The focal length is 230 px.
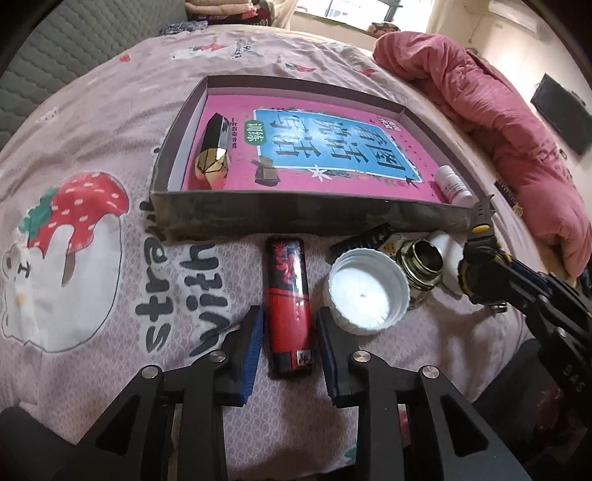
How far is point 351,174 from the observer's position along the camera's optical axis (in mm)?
183

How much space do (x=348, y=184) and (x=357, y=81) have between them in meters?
0.45

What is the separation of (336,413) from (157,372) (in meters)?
0.09

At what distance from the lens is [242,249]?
0.424ft

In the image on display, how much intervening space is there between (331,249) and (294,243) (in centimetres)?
2.9

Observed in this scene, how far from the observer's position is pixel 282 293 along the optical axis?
0.12 metres

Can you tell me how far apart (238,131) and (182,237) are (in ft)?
0.41

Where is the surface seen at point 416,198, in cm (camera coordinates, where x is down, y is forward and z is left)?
(-5.2, 18.8, -11.6)

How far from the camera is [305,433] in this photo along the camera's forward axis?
0.291 ft

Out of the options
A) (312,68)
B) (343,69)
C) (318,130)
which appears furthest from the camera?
(343,69)

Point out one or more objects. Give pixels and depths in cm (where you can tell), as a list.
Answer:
- small white bottle [453, 185]: 18.4 cm
- small glass jar [421, 266]
- shallow dark box [296, 218]: 13.2 cm
- red-and-black lighter [288, 300]: 11.5 cm
- white cap [366, 292]: 12.6 cm
- black comb [360, 241]: 14.6 cm

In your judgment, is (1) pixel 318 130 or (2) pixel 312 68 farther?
(2) pixel 312 68

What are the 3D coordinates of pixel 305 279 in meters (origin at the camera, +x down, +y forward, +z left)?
(0.014, 0.124, -0.007)

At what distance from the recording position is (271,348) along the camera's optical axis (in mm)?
107

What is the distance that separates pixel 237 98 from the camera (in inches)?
9.09

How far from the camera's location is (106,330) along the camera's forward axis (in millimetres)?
87

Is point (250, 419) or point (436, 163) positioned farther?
point (436, 163)

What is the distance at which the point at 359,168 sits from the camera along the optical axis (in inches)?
7.51
